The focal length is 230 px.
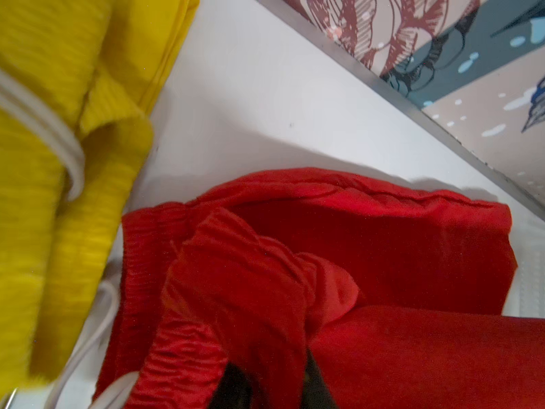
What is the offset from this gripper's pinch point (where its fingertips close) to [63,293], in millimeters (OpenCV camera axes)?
(-105, -6, 21)

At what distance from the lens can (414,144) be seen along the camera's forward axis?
290 mm

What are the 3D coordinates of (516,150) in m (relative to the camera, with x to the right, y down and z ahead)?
(0.392, -0.082, 0.376)

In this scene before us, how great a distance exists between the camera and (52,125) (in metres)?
0.10

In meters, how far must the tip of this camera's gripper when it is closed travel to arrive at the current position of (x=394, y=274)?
0.20

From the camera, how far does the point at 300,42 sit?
0.705 ft

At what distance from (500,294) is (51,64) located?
1.638 ft

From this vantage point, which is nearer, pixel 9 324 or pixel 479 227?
pixel 9 324

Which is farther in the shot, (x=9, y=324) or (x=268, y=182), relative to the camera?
(x=268, y=182)

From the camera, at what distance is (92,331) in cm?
13.8

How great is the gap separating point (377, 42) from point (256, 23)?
147mm

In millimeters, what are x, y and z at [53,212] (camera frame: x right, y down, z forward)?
(-102, 4, 105)

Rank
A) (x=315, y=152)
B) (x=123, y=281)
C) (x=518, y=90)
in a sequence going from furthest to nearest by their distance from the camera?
(x=518, y=90)
(x=315, y=152)
(x=123, y=281)

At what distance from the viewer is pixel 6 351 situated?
3.73 inches

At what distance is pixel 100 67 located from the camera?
4.76 inches

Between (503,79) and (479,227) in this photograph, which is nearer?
(503,79)

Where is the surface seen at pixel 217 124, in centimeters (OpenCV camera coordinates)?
(-4.3, -5.8, 17.7)

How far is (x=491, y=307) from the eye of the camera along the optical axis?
0.31 m

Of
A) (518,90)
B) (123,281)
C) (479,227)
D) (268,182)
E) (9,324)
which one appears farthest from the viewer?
(479,227)

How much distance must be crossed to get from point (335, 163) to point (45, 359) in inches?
9.28

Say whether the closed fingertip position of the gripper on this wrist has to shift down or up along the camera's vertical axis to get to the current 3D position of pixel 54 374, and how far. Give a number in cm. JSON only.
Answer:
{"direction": "down", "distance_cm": 2.8}

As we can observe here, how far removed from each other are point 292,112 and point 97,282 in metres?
0.18

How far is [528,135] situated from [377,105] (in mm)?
271

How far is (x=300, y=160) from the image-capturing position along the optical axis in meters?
0.21

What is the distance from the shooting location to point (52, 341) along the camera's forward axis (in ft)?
0.37

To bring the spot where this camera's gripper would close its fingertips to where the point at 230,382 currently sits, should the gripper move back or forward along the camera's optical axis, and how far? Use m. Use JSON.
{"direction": "back", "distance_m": 0.030}

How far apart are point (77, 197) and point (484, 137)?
50.3 cm
